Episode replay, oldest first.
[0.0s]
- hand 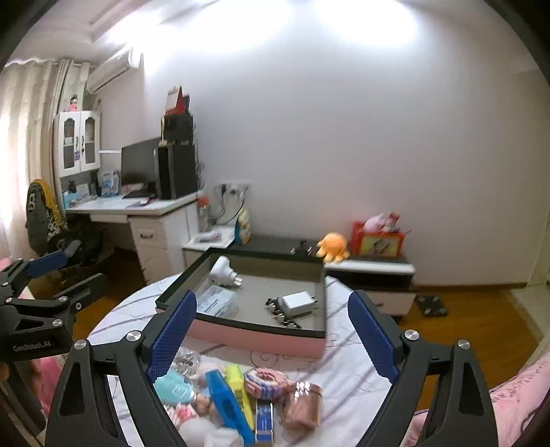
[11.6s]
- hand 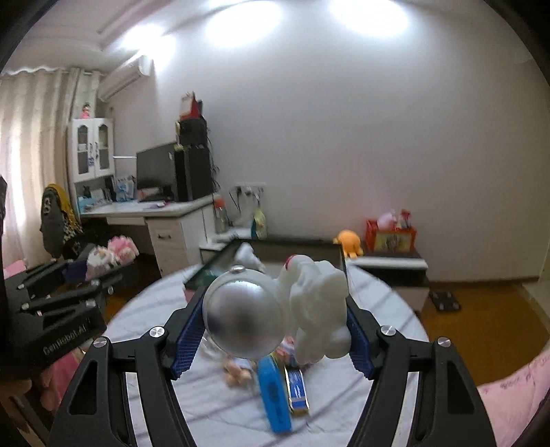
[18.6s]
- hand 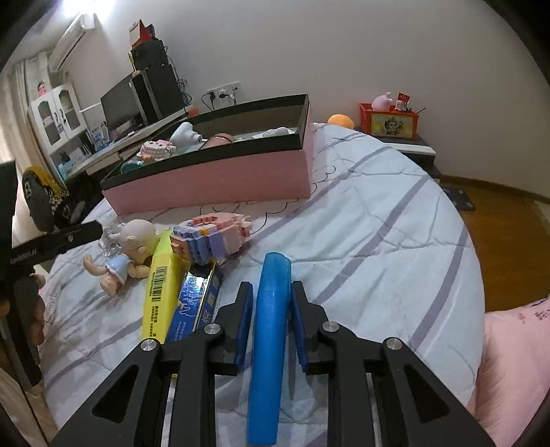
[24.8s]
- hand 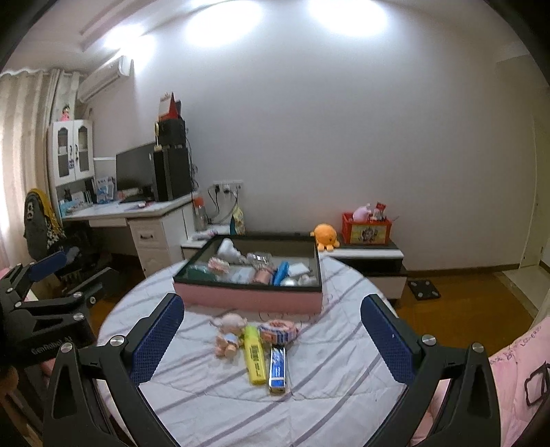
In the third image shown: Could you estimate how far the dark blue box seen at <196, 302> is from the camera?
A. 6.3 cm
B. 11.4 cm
B. 11.4 cm
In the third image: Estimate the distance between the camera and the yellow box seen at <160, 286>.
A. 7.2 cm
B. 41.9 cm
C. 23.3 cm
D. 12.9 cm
D. 12.9 cm
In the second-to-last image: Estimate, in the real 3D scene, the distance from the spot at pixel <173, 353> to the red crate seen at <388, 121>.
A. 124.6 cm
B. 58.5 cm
A. 124.6 cm
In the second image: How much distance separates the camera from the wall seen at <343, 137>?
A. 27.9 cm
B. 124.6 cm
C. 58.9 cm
B. 124.6 cm
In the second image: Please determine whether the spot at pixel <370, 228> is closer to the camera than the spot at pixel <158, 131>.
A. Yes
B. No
A. Yes
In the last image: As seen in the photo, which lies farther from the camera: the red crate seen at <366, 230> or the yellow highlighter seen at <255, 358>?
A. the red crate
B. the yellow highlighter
A. the red crate
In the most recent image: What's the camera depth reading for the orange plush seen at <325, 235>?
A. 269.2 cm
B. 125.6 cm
B. 125.6 cm
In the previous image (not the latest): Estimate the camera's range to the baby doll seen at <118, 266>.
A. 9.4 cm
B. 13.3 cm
B. 13.3 cm
